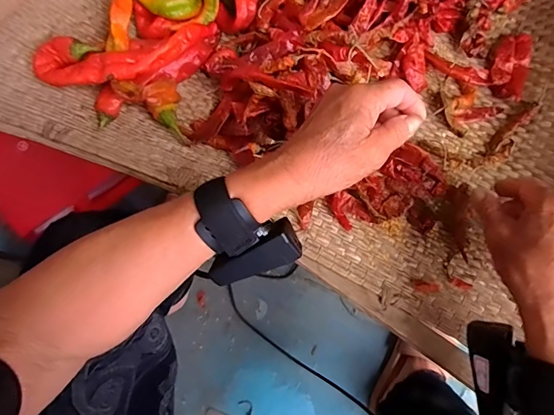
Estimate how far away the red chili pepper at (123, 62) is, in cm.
40.2
